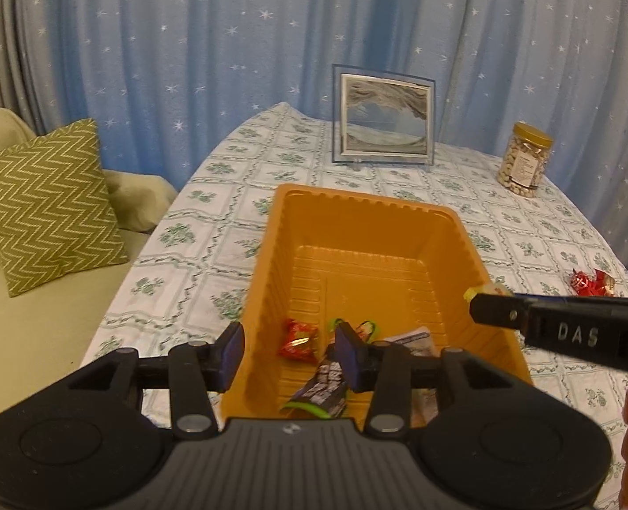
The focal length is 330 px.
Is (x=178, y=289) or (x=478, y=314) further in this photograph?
(x=178, y=289)

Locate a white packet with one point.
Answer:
(411, 340)

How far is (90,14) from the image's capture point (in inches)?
23.54

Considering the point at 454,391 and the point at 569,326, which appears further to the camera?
the point at 569,326

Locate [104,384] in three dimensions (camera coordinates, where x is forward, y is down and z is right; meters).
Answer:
(0.075, 0.038, -0.060)

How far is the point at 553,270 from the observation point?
16.24 inches

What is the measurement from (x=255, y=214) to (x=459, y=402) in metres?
0.381

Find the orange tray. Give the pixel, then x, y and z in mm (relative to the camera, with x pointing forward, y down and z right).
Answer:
(459,235), at (337, -21, 160)

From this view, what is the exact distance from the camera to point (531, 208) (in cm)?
55.9

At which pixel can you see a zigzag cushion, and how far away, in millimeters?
(50, 203), 610 millimeters

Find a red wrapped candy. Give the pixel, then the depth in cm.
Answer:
(300, 346), 25.6 cm

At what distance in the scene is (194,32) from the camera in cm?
66.9

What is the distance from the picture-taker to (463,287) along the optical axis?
30.4 centimetres

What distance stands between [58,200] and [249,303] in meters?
0.720

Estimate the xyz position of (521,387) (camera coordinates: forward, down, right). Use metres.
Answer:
(0.067, 0.034, 0.054)

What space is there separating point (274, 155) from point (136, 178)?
0.505 m

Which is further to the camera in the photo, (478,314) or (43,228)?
(43,228)

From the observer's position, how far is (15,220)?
56.3 cm

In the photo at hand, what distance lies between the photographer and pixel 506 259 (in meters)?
0.419

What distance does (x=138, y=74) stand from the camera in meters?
0.770

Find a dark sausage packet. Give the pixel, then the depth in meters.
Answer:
[322,388], 0.225 meters

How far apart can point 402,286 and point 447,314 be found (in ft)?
0.201
